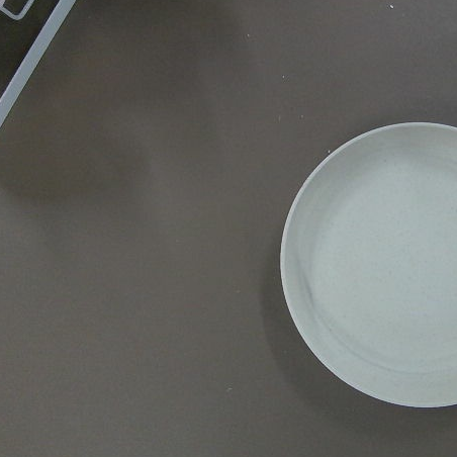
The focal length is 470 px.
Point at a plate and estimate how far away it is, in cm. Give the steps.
Location: (424, 264)
Opposite edges: (422, 122), (422, 406)
Apparent span = 406 - 122 = 284 px
Actual span ≈ 20.4 cm
Depth = focal length * actual span / apparent span = 470 * 20.4 / 284 = 33.8 cm
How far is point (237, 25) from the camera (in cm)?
38.5
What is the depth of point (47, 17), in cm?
37.1
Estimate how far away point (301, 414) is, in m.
0.343
